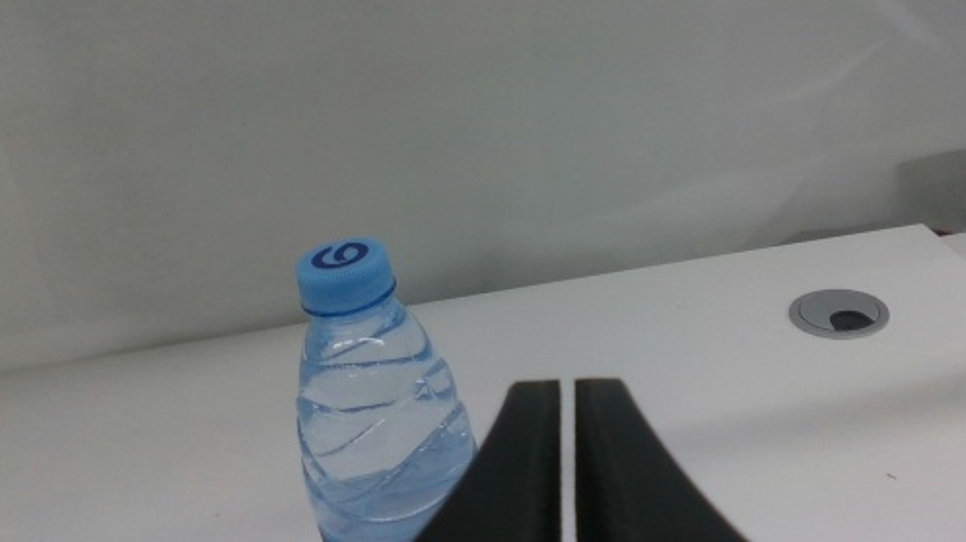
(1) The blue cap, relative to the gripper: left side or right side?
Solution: Left
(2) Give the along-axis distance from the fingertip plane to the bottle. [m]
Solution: Approximately 0.144 m
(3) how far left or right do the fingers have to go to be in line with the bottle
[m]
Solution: 0.056 m to the left
